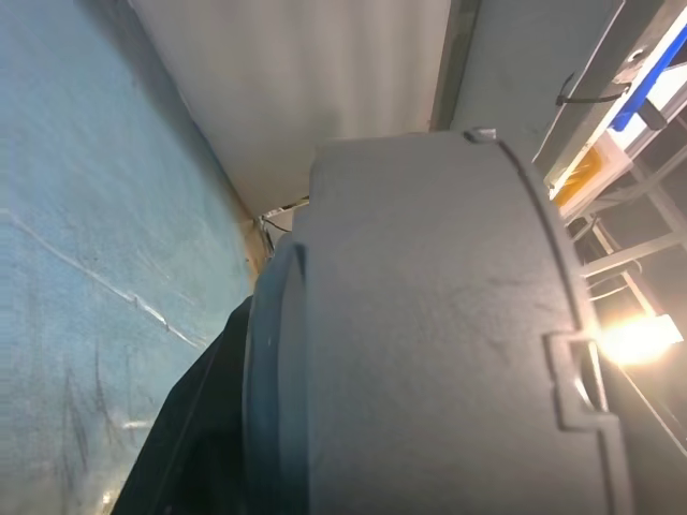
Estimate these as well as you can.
How far apart, point to point, are the surface at (451,314) and the surface at (462,271)? -> about 0.007 m
Find the distance between the surface at (50,486) and the camera. -> about 0.132 m
Not the pixel distance, the real one: how far is the surface at (170,237) from the surface at (50,486)? -> about 0.230 m
ok so the surface at (159,378) and the surface at (170,237), which one is further away from the camera in this shot -> the surface at (170,237)
distance camera the surface at (451,314) -> about 0.062 m
Depth estimate for the surface at (272,27), please. -> about 0.520 m
At what distance from the camera does the surface at (313,20) appear? -> about 0.529 m
Depth estimate for the surface at (462,271), please. -> about 0.064 m
